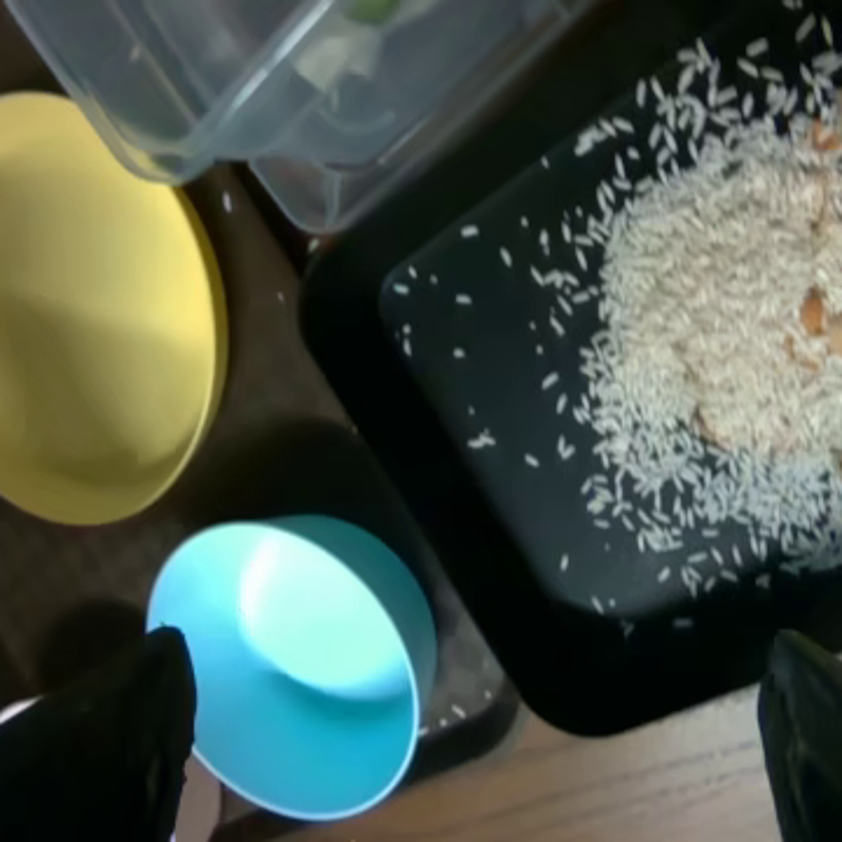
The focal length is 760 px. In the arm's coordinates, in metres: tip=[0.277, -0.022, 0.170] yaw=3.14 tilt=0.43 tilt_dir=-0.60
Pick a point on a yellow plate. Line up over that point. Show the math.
Yellow plate: at (61, 300)
Going straight down, the gripper lands at: (657, 427)
Gap right in the image: about -0.267 m
Gap up in the image: about 0.039 m
Image right, in the arm's axes = (cos(yaw), sin(yaw)) = (cos(3.14), sin(3.14)) = (-1.000, 0.002)
Image up, in the arm's axes = (-sin(yaw), cos(yaw)) = (-0.002, -1.000)
Move = gap right * image right + gap up * image up = -0.267 * (-1.000, 0.002) + 0.039 * (-0.002, -1.000) = (0.267, -0.040) m
New position = tip + move = (0.277, -0.022) + (0.267, -0.040) = (0.544, -0.062) m
Length of the move = sqrt(0.267^2 + (-0.040)^2) = 0.270 m
Already lined up (within 0.02 m)? 0.270 >= 0.02, so no
